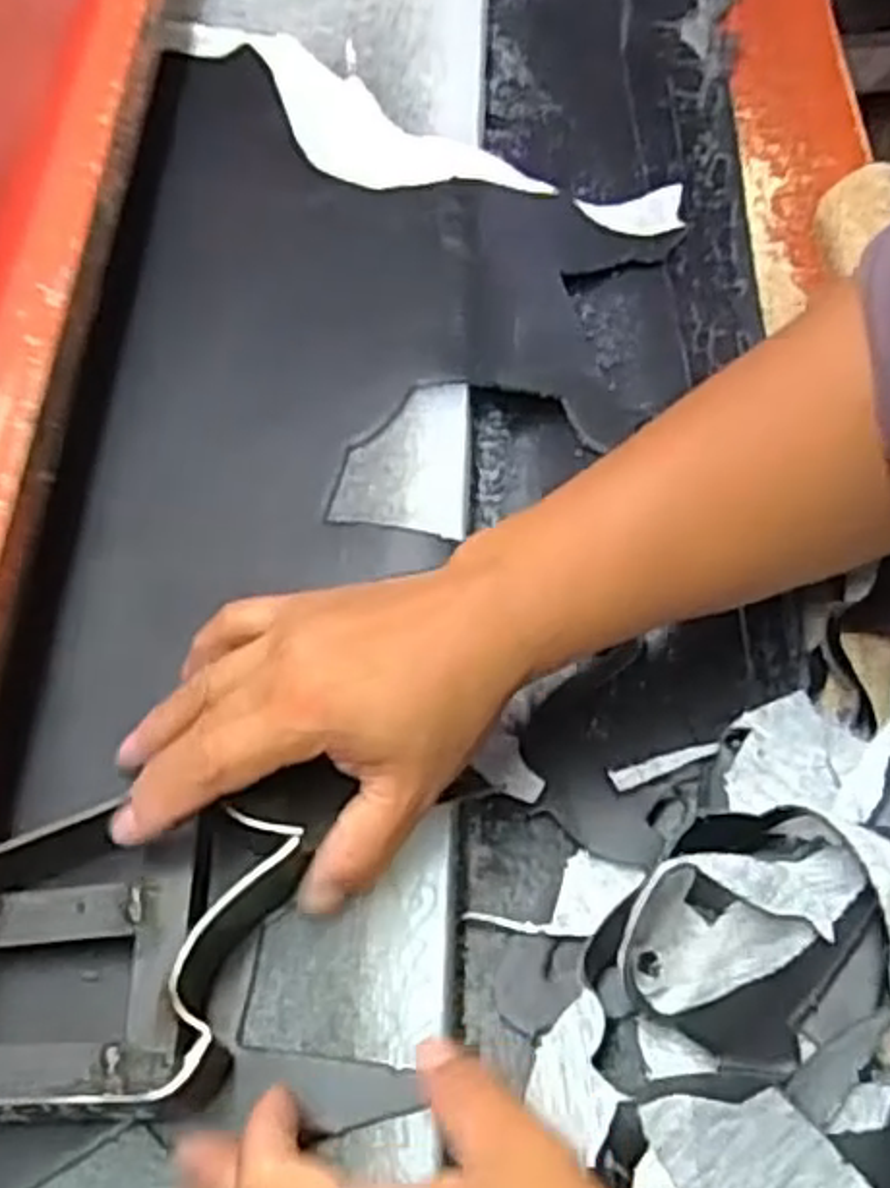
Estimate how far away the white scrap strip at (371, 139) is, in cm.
65.2
